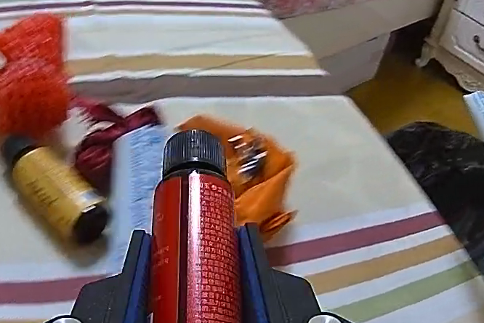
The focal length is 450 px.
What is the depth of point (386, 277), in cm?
20.6
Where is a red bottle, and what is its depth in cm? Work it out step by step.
Location: (192, 270)
Edges: (151, 254), (239, 257)
Apparent size = sqrt((239 - 151)^2 + (257 - 254)^2) = 88 px
Actual size: about 2.1 cm
Depth = focal length * actual size / apparent size = 450 * 2.1 / 88 = 10.7 cm
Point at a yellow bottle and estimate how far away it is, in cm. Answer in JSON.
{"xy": [59, 194], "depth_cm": 19.2}
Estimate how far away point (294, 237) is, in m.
0.22
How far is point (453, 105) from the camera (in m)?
1.59
